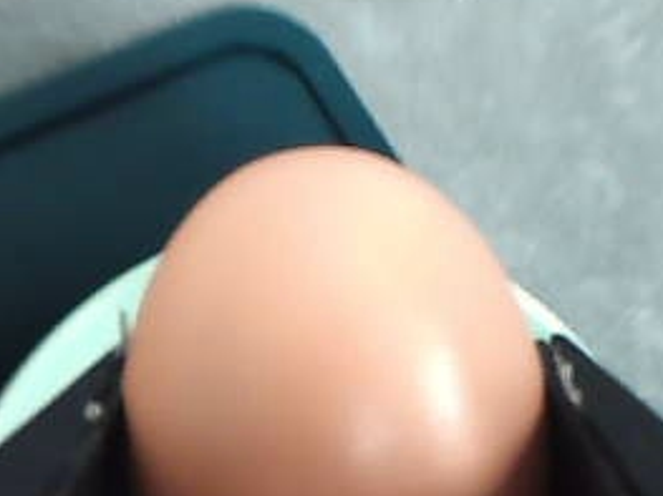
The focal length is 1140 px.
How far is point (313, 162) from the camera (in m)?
0.115
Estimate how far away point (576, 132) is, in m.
0.338
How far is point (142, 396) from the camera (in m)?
0.106
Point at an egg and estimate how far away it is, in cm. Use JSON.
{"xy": [331, 381], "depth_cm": 9.7}
